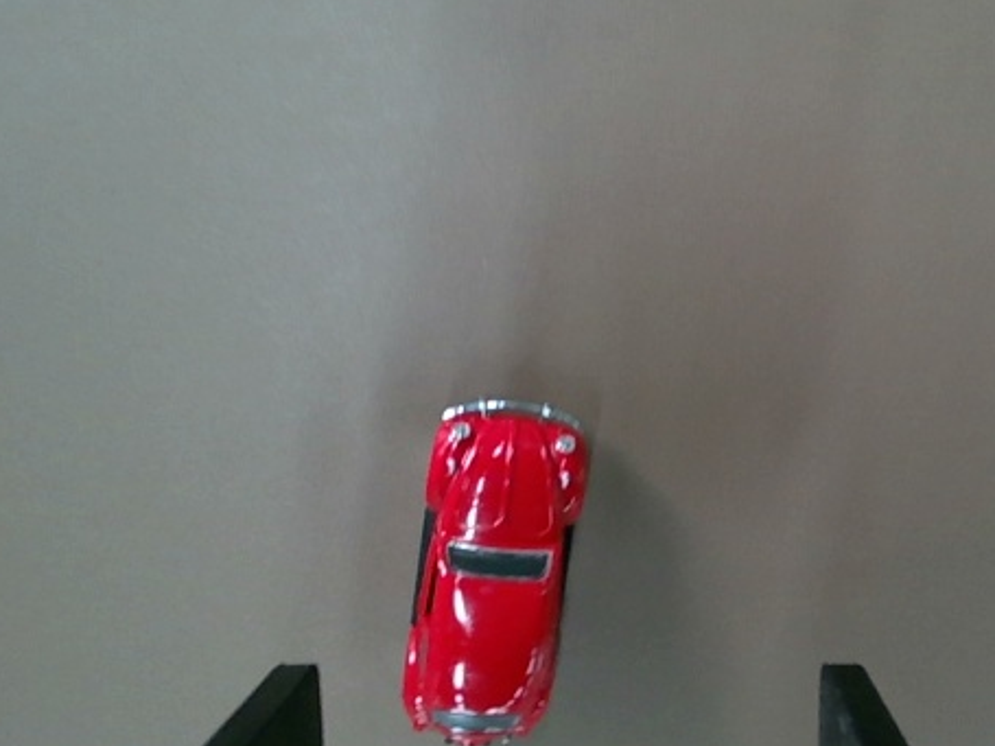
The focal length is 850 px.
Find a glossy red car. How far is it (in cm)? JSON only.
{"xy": [510, 464], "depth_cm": 24.3}
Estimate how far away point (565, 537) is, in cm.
27.1
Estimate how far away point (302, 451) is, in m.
0.263
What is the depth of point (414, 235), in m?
0.259
